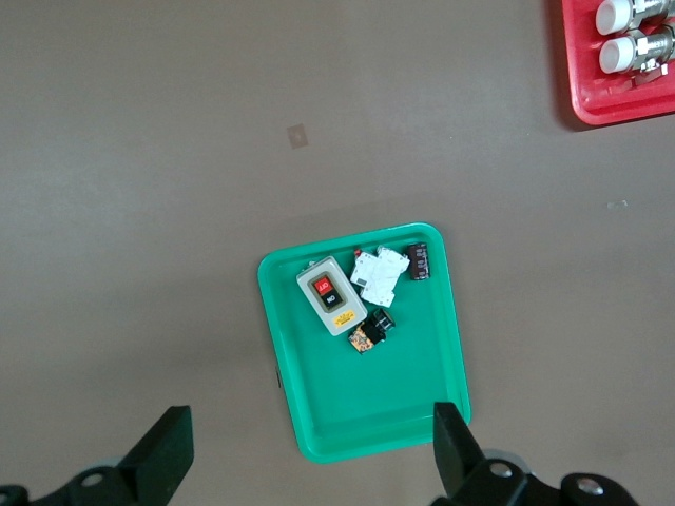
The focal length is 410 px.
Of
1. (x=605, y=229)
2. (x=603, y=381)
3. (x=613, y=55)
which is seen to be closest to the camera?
(x=613, y=55)

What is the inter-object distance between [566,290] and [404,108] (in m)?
0.365

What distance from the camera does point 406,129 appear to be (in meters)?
0.571

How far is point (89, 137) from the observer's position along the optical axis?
1.837 feet

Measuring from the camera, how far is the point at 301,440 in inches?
24.27

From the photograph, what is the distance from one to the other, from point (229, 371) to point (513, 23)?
64.1 centimetres

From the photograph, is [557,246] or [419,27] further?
[557,246]

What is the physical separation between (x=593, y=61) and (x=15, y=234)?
2.782ft

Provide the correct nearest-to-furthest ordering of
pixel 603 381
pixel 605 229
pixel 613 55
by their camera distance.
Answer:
pixel 613 55 < pixel 605 229 < pixel 603 381

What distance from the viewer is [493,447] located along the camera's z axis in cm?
65.3

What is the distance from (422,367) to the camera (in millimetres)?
627

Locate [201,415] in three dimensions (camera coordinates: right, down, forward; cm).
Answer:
(-21.5, 24.5, 63.0)

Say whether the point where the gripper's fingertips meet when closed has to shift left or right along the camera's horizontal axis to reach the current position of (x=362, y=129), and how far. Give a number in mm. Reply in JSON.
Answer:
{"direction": "right", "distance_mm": 40}

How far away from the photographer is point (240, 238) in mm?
588

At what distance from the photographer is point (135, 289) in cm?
59.6

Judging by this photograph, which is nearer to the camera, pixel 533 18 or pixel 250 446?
pixel 533 18

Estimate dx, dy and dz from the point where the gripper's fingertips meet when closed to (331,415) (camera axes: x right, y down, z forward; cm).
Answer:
(-0.4, 18.4, 47.1)

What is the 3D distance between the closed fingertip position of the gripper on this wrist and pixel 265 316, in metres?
0.456

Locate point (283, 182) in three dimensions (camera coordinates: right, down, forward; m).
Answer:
(-0.081, -0.106, 0.578)

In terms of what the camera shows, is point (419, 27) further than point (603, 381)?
No

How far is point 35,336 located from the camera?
0.603 m

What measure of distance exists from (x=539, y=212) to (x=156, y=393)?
2.086 ft

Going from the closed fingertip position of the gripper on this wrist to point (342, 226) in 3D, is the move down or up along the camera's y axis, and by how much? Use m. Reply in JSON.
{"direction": "up", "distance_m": 0.108}

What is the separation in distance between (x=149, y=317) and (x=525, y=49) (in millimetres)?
659

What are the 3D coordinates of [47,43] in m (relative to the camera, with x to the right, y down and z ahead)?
(-0.389, -0.285, 0.540)

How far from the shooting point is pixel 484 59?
1.835 feet

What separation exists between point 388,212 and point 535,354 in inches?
12.60
